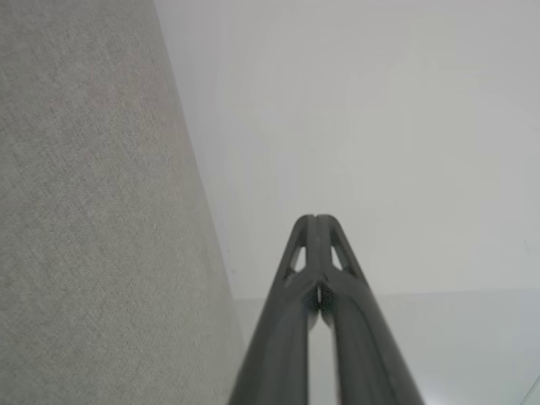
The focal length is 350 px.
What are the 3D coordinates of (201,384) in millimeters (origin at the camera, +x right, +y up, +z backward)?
(-67, -182, -375)

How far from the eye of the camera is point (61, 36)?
204 millimetres

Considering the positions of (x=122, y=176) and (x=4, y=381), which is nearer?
(x=4, y=381)

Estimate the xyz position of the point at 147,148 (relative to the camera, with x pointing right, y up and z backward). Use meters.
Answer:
(-0.095, 0.043, -0.283)

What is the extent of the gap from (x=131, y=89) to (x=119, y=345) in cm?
17.8

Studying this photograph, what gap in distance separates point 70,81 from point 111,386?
0.623 feet

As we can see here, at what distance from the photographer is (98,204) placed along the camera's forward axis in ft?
0.762

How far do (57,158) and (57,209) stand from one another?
28 mm

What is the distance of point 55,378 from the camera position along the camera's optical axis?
0.201 metres

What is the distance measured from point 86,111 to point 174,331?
0.638 ft

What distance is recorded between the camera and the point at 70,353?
211 millimetres

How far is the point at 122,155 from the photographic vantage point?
254 mm

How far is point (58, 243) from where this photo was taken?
0.203m

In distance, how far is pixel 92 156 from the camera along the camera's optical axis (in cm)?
22.8

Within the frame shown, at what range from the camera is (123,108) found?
0.843 feet

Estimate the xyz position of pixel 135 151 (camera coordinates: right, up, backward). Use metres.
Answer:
(-0.098, 0.038, -0.268)

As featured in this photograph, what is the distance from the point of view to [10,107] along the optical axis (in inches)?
6.93

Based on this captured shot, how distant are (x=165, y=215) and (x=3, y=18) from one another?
0.562 ft

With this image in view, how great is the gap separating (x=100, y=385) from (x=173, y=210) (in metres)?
0.137
